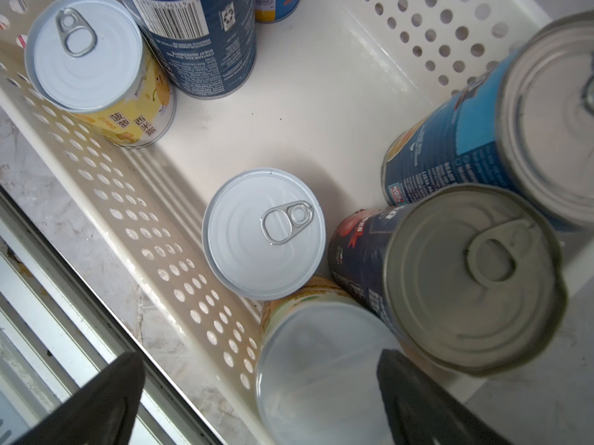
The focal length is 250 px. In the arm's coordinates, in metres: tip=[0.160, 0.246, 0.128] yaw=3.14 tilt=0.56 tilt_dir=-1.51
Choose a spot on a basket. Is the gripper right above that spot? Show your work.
Basket: at (143, 216)
Spot straight below the gripper: (266, 337)
Error right in the picture: about -0.090 m
Error up in the picture: about 0.062 m
Picture right, in the arm's axes = (cos(yaw), sin(yaw)) = (cos(3.14), sin(3.14)) = (-1.000, 0.002)
Picture up, in the arm's axes = (-sin(yaw), cos(yaw)) = (-0.002, -1.000)
Move = error right * picture right + error up * picture up = -0.090 * (-1.000, 0.002) + 0.062 * (-0.002, -1.000) = (0.090, -0.062) m
Target = tip + move = (0.160, 0.246) + (0.090, -0.062) = (0.250, 0.184) m
Distance to move = sqrt(0.090^2 + (-0.062)^2) = 0.109 m
Lined up (within 0.02 m)? 0.109 >= 0.02, so no
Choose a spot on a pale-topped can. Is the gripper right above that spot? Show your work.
Pale-topped can: at (320, 369)
Spot straight below the gripper: (266, 337)
Error right in the picture: about 0.026 m
Error up in the picture: about -0.013 m
Picture right, in the arm's axes = (cos(yaw), sin(yaw)) = (cos(3.14), sin(3.14)) = (-1.000, 0.002)
Picture up, in the arm's axes = (-sin(yaw), cos(yaw)) = (-0.002, -1.000)
Move = error right * picture right + error up * picture up = 0.026 * (-1.000, 0.002) + (-0.013) * (-0.002, -1.000) = (-0.026, 0.013) m
Target = tip + move = (0.160, 0.246) + (-0.026, 0.013) = (0.134, 0.259) m
Distance to move = sqrt((-0.026)^2 + 0.013^2) = 0.029 m
Lined up (within 0.02 m)? 0.029 >= 0.02, so no
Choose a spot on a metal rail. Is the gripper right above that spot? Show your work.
Metal rail: at (38, 308)
Spot straight below the gripper: (266, 337)
Error right in the picture: about -0.199 m
Error up in the picture: about -0.009 m (as if seen from straight overhead; perspective puts the point's pixel above the landing spot)
Picture right, in the arm's axes = (cos(yaw), sin(yaw)) = (cos(3.14), sin(3.14)) = (-1.000, 0.002)
Picture up, in the arm's axes = (-sin(yaw), cos(yaw)) = (-0.002, -1.000)
Move = error right * picture right + error up * picture up = -0.199 * (-1.000, 0.002) + (-0.009) * (-0.002, -1.000) = (0.199, 0.009) m
Target = tip + move = (0.160, 0.246) + (0.199, 0.009) = (0.359, 0.255) m
Distance to move = sqrt(0.199^2 + 0.009^2) = 0.199 m
Lined up (within 0.02 m)? 0.199 >= 0.02, so no
